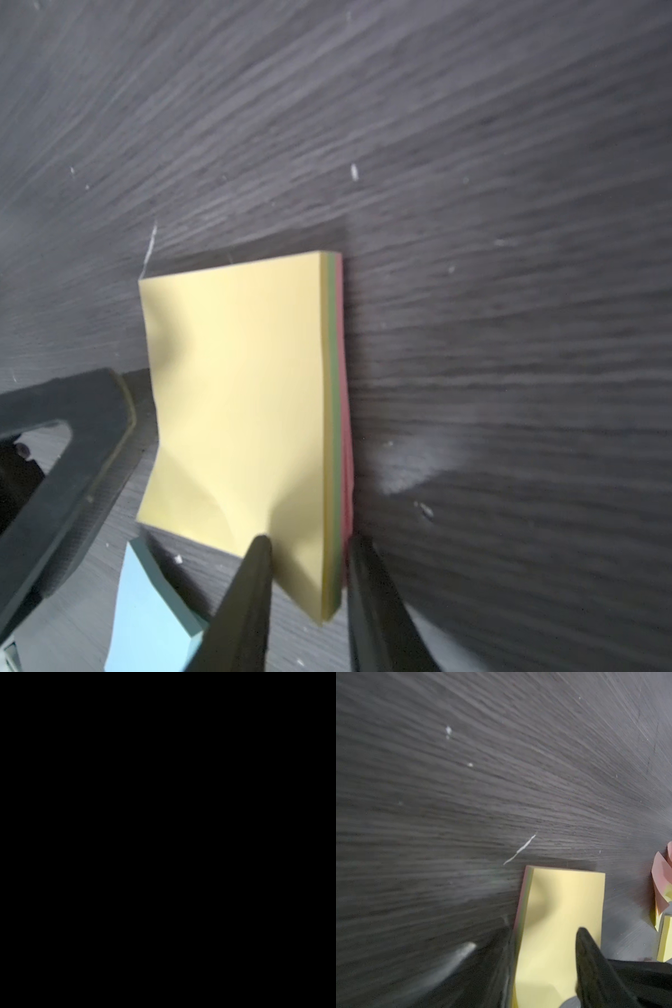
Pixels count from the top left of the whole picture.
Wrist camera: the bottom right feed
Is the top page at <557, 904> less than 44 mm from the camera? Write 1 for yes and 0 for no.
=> 0
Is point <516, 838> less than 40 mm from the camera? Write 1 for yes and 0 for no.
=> 0
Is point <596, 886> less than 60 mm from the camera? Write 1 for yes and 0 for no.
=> 0
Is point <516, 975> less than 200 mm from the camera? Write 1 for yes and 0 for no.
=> 1
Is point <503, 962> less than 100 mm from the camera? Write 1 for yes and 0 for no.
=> 1
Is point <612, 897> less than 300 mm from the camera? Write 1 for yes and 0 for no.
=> 1
